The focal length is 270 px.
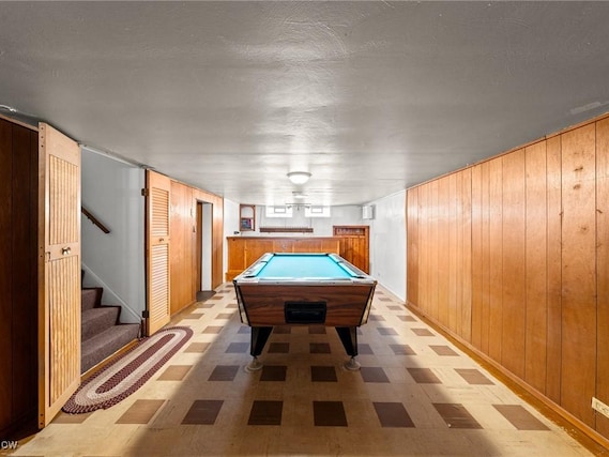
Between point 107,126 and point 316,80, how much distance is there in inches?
63.4

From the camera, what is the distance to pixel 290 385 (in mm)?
2364

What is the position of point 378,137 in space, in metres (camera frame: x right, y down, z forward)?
(0.58, -0.71, 2.14)

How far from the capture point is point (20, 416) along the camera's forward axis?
186 centimetres

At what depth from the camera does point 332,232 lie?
29.8ft

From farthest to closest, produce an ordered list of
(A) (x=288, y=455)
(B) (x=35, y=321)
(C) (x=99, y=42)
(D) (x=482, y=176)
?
1. (D) (x=482, y=176)
2. (B) (x=35, y=321)
3. (A) (x=288, y=455)
4. (C) (x=99, y=42)

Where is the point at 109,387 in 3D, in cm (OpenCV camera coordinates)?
(-167, 136, 230)

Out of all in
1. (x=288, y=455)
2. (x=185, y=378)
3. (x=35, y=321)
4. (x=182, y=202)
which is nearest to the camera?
(x=288, y=455)

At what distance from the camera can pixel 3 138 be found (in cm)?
178

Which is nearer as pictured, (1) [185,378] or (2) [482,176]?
(1) [185,378]

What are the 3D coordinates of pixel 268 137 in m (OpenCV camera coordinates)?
(-0.28, -0.70, 2.10)

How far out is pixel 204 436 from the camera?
1.79m

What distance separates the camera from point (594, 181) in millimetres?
1825

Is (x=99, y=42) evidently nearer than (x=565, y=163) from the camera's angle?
Yes

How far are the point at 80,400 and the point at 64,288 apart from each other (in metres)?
0.91

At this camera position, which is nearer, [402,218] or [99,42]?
[99,42]

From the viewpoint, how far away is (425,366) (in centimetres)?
271

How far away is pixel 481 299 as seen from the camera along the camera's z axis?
9.79ft

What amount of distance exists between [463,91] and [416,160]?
1.52 metres

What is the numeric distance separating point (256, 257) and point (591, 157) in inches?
242

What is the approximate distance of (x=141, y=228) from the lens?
135 inches

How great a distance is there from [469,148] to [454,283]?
5.95 ft

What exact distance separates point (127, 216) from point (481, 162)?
4.21 meters
